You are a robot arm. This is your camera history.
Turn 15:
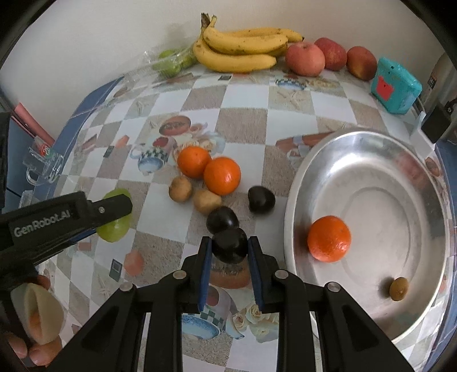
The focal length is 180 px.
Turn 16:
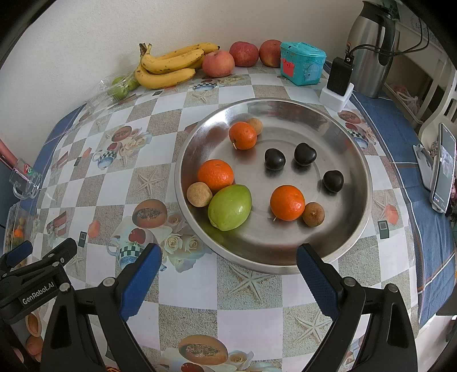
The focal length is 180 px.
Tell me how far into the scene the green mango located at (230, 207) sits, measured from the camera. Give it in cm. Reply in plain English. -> Seen from the camera, the green mango located at (230, 207) lies at a depth of 16.0 centimetres.
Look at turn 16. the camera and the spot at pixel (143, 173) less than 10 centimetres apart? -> nope
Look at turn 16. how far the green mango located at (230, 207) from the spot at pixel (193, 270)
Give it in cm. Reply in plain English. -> Going straight from the green mango located at (230, 207) to the spot at pixel (193, 270) covers 7.8 centimetres.
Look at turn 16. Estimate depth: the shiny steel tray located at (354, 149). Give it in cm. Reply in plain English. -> The shiny steel tray located at (354, 149) lies at roughly 17.6 centimetres from the camera.
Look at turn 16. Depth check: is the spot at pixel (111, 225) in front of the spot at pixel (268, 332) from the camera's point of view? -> nope
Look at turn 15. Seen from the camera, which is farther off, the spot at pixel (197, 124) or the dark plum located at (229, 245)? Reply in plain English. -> Depth comparison of the spot at pixel (197, 124) and the dark plum located at (229, 245): the farther is the spot at pixel (197, 124).
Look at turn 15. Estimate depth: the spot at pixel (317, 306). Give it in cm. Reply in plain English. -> The camera is separated from the spot at pixel (317, 306) by 6.4 centimetres.
